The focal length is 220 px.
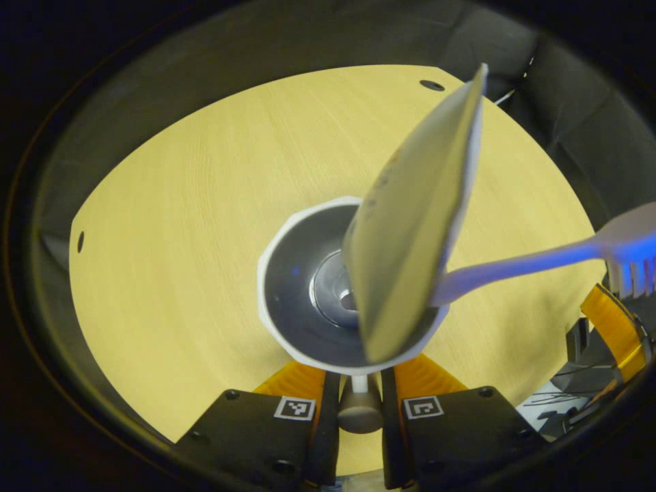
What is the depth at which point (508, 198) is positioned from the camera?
0.552ft

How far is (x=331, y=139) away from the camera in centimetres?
20.6

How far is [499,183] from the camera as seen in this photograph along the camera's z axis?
0.568ft

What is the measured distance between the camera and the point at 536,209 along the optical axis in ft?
0.524

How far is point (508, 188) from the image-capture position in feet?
0.559

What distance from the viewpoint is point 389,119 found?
8.12 inches

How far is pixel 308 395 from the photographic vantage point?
0.067 m

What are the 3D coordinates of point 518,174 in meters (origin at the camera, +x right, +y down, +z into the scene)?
(0.224, -0.102, 0.171)

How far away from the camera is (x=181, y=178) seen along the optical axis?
22.5 centimetres

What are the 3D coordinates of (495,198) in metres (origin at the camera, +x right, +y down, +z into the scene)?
(0.172, -0.058, 0.171)
